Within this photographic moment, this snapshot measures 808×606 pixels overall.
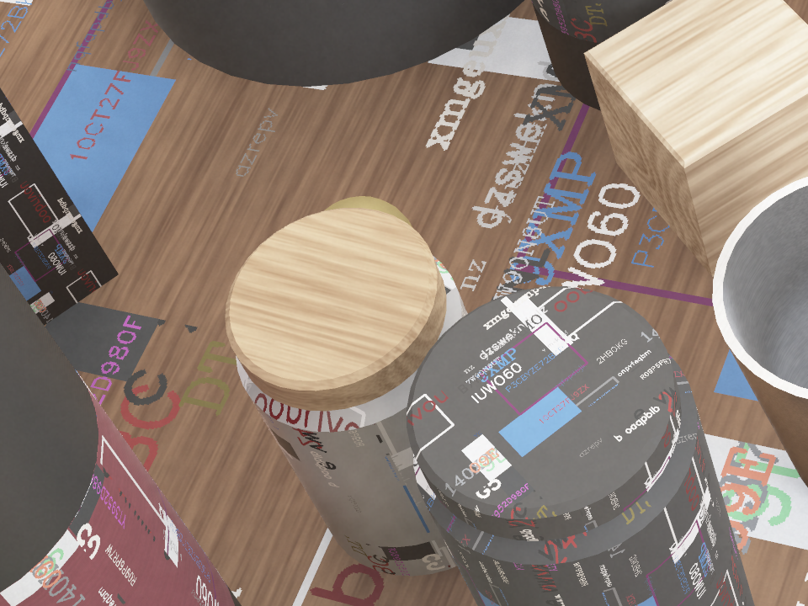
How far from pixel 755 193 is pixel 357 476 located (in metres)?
0.171

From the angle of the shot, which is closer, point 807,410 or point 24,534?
point 24,534

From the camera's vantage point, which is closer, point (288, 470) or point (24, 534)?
point (24, 534)

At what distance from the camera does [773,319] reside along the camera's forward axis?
66.4 cm

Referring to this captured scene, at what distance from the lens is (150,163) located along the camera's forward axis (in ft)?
2.744

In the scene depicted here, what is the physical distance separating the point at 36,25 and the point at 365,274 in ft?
1.052

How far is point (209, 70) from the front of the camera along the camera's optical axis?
2.810ft

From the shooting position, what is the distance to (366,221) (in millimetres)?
640

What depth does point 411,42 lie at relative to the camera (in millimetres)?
819

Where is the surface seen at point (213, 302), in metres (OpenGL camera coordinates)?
(-0.069, 0.000, -0.789)

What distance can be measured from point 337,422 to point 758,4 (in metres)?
0.211

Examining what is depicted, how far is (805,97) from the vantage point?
69.4cm

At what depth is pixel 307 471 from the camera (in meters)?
0.656

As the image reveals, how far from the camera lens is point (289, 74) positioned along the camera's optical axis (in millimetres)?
834

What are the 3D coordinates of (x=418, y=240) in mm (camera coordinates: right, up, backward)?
(4, 18, -632)

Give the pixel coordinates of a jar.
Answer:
[570,459]

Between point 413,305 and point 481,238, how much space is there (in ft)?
0.522

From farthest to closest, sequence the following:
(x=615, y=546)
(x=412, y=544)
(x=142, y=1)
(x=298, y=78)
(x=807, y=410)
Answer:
(x=142, y=1) → (x=298, y=78) → (x=412, y=544) → (x=807, y=410) → (x=615, y=546)
